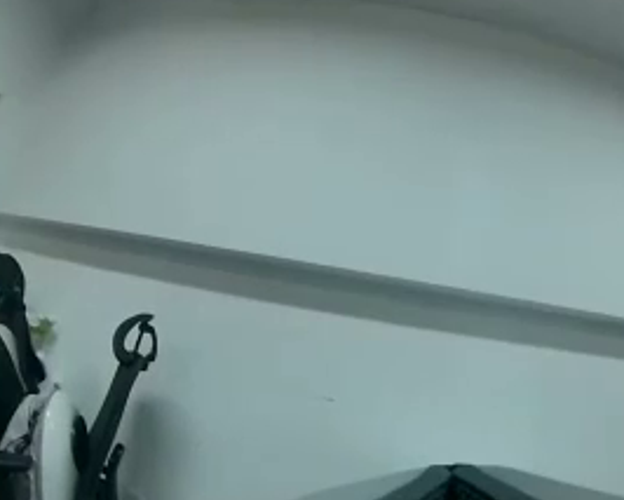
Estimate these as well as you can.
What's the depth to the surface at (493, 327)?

Approximately 133.0 cm.

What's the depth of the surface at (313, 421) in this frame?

Approximately 134.9 cm.

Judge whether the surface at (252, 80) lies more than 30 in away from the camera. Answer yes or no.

Yes.

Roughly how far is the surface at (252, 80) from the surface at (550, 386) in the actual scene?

Approximately 203.1 cm.

